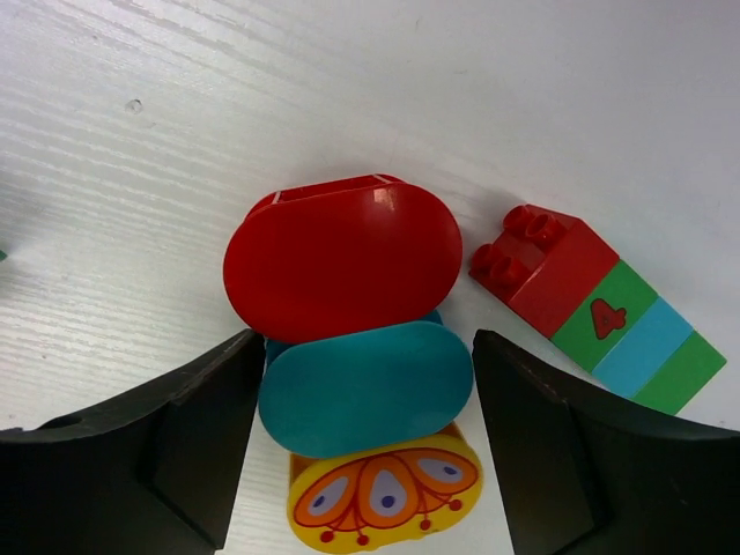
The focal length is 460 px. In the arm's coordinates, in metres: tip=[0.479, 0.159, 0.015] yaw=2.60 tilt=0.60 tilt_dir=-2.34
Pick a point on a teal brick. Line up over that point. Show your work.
Teal brick: at (364, 405)
Where the gripper would land: (366, 339)
Gap right in the picture ≈ -0.003 m
Gap up in the picture ≈ -0.010 m
Picture right, in the arm's axes = (cos(yaw), sin(yaw)) = (cos(2.60), sin(2.60)) = (-0.857, 0.516)
Picture up, in the arm's axes = (-sin(yaw), cos(yaw)) = (-0.516, -0.857)
Move = gap right * picture right + gap up * picture up = -0.003 * (-0.857, 0.516) + (-0.010) * (-0.516, -0.857) = (0.008, 0.007) m
Goal = tip + move = (0.479, 0.159) + (0.008, 0.007) = (0.487, 0.166) m
Distance to move = sqrt(0.008^2 + 0.007^2) = 0.011 m
Lined up to begin with (within 0.02 m)? 0.011 < 0.02, so yes
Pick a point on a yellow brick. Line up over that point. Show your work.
Yellow brick: at (382, 497)
Where the gripper would land: (366, 339)
Gap right in the picture ≈ 0.002 m
Gap up in the picture ≈ -0.043 m
Picture right, in the arm's axes = (cos(yaw), sin(yaw)) = (cos(2.60), sin(2.60)) = (-0.857, 0.516)
Picture up, in the arm's axes = (-sin(yaw), cos(yaw)) = (-0.516, -0.857)
Move = gap right * picture right + gap up * picture up = 0.002 * (-0.857, 0.516) + (-0.043) * (-0.516, -0.857) = (0.020, 0.038) m
Goal = tip + move = (0.479, 0.159) + (0.020, 0.038) = (0.499, 0.197) m
Distance to move = sqrt(0.020^2 + 0.038^2) = 0.043 m
Lined up to begin with (within 0.02 m)? 0.043 >= 0.02, so no
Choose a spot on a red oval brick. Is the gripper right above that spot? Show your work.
Red oval brick: at (341, 254)
Where the gripper would land: (366, 339)
Gap right in the picture ≈ -0.009 m
Gap up in the picture ≈ 0.034 m
Picture right, in the arm's axes = (cos(yaw), sin(yaw)) = (cos(2.60), sin(2.60)) = (-0.857, 0.516)
Picture up, in the arm's axes = (-sin(yaw), cos(yaw)) = (-0.516, -0.857)
Move = gap right * picture right + gap up * picture up = -0.009 * (-0.857, 0.516) + 0.034 * (-0.516, -0.857) = (-0.010, -0.034) m
Goal = tip + move = (0.479, 0.159) + (-0.010, -0.034) = (0.469, 0.125) m
Distance to move = sqrt((-0.010)^2 + (-0.034)^2) = 0.035 m
Lined up (within 0.02 m)? 0.035 >= 0.02, so no
